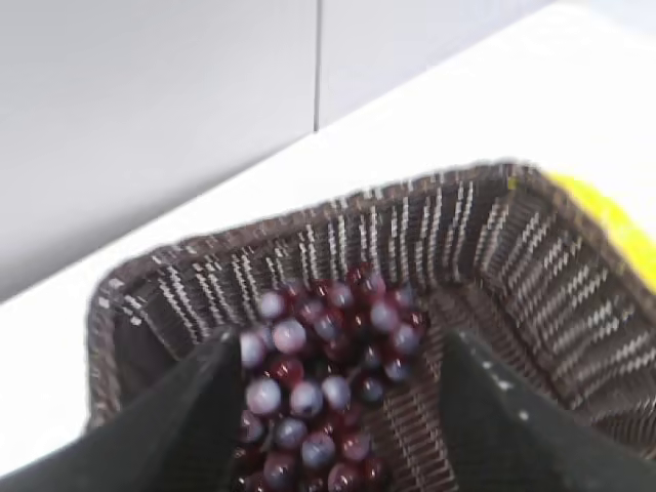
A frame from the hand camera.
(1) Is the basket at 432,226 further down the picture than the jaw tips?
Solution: No.
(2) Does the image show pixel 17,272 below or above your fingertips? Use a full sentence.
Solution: In the image, pixel 17,272 is above the fingertips.
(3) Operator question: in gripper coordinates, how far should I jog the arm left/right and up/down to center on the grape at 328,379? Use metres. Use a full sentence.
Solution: In the gripper's frame, pointing the fingers straight at the grape at 328,379 calls for a shift of 0.005 m to the left and 0.140 m down.
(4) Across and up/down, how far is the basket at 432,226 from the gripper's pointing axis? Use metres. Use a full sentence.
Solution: To center the basket at 432,226 on the tool axis, the gripper moves 0.069 m to the right and 0.051 m down.
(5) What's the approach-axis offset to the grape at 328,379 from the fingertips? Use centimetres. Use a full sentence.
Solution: The forward offset of the grape at 328,379 from the gripper's fingertips along the gripper's pointing direction is 18.3 cm.
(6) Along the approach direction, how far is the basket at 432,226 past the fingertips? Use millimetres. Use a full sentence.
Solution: The approach depth from the fingertips to the basket at 432,226 is about 241 mm.
